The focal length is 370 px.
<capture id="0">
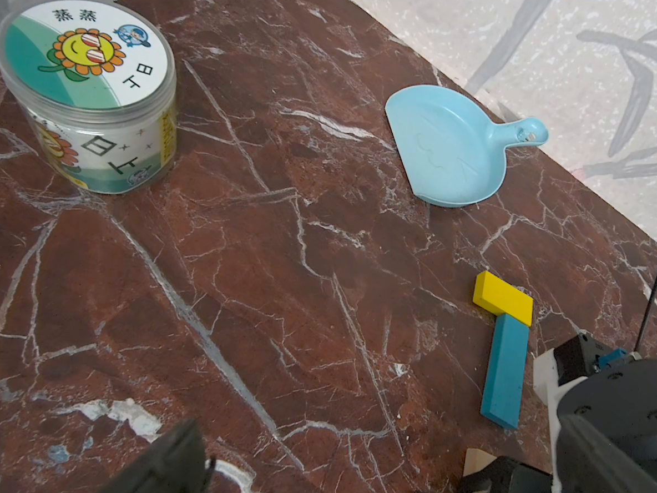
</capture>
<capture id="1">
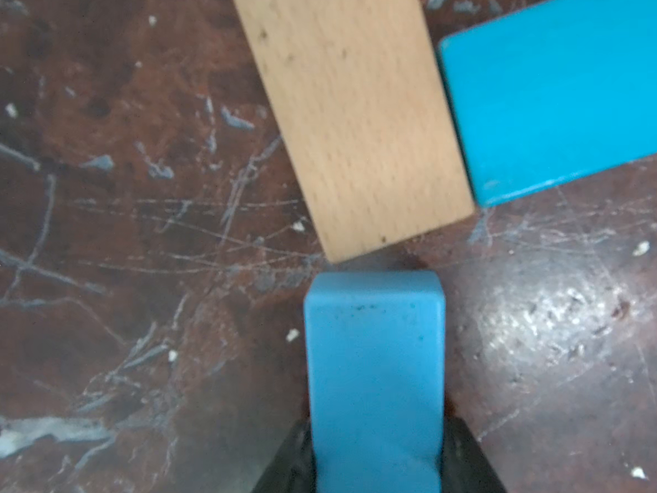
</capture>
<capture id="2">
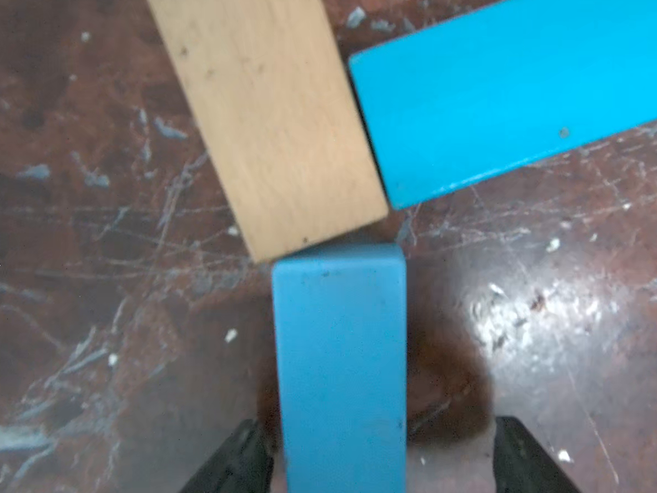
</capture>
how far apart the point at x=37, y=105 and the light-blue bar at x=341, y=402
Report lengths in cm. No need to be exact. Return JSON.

{"estimate_cm": 9}

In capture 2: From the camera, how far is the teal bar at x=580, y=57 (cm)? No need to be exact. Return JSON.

{"estimate_cm": 6}

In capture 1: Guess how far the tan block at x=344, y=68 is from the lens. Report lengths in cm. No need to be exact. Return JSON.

{"estimate_cm": 6}

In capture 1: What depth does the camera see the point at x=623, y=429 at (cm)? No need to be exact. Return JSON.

{"estimate_cm": 9}

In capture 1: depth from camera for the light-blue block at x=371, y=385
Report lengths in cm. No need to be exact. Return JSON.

{"estimate_cm": 8}

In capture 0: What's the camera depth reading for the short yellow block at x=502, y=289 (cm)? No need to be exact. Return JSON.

{"estimate_cm": 35}

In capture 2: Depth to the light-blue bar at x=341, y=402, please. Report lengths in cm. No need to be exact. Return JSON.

{"estimate_cm": 9}

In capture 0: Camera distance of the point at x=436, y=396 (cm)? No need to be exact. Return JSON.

{"estimate_cm": 31}

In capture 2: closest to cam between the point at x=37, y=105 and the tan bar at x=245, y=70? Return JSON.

{"estimate": "tan bar at x=245, y=70"}

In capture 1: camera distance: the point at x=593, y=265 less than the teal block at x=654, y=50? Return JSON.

{"estimate": false}

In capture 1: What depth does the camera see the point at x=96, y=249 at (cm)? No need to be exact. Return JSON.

{"estimate_cm": 10}

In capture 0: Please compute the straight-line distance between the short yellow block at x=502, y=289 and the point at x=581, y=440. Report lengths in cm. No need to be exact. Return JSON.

{"estimate_cm": 30}

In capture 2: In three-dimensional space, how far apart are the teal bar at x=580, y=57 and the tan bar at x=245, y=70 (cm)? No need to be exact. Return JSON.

{"estimate_cm": 6}

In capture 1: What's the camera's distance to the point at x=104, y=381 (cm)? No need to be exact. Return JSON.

{"estimate_cm": 11}

